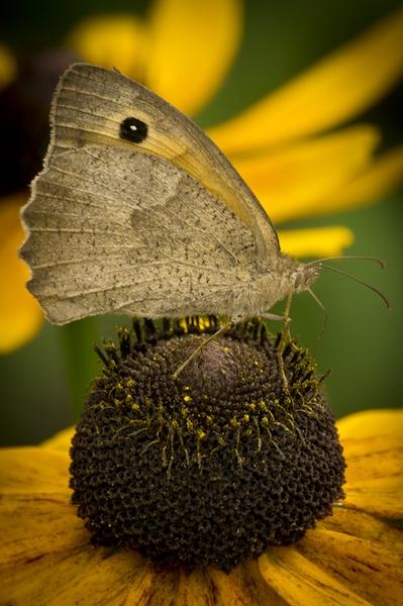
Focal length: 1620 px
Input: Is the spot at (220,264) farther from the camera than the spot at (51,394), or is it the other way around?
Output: the spot at (51,394)
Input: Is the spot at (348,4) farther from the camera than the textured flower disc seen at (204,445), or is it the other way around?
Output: the spot at (348,4)
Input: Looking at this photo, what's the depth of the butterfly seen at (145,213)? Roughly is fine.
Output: 12 centimetres
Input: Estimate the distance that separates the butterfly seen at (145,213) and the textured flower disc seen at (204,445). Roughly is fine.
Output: 2 centimetres
